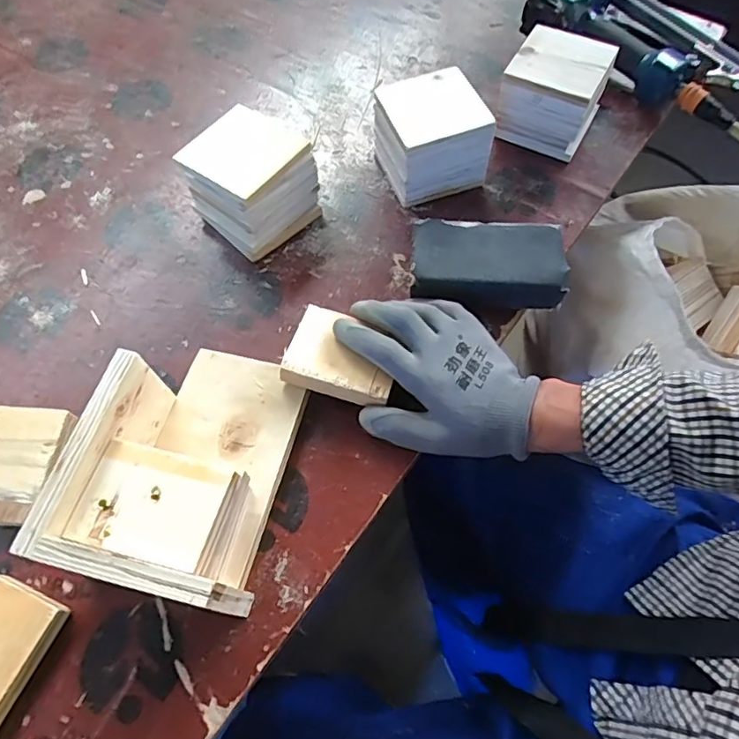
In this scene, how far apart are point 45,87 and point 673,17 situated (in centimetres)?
73.2

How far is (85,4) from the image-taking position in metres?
0.710

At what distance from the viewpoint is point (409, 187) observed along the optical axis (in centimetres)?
53.6

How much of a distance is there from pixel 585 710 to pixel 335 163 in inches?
21.81

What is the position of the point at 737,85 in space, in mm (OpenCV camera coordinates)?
(432, -332, 626)

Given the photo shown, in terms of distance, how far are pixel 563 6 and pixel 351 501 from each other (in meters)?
0.590

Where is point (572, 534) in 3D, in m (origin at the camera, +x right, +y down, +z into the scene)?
(0.203, 0.165, 0.548)

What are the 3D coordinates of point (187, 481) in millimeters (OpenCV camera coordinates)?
(-119, 74, 372)

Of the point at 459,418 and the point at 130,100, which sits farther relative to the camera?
the point at 130,100

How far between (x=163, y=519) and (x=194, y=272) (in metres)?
0.264

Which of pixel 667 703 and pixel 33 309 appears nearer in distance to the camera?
pixel 667 703

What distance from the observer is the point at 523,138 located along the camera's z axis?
58.6 centimetres

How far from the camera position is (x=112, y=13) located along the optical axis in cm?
70.8

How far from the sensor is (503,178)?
57.9 cm

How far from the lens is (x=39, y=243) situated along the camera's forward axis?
562mm

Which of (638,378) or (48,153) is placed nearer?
(638,378)

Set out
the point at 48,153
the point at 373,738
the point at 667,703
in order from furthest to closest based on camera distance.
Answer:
the point at 48,153 → the point at 373,738 → the point at 667,703

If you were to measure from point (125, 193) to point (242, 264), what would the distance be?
15.8cm

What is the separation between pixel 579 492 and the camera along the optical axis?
1.848 ft

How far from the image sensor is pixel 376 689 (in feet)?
2.887

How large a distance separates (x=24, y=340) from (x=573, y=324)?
600mm

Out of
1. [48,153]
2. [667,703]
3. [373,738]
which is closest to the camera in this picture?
[667,703]

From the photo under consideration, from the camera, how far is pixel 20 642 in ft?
1.277
